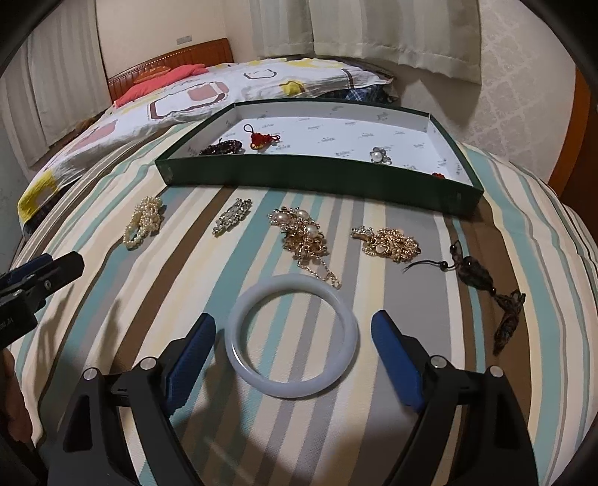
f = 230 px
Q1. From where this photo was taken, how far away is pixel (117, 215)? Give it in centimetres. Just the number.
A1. 21.0

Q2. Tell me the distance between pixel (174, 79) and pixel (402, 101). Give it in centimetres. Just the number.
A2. 182.7

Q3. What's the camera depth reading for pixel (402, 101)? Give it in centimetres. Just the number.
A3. 71.4

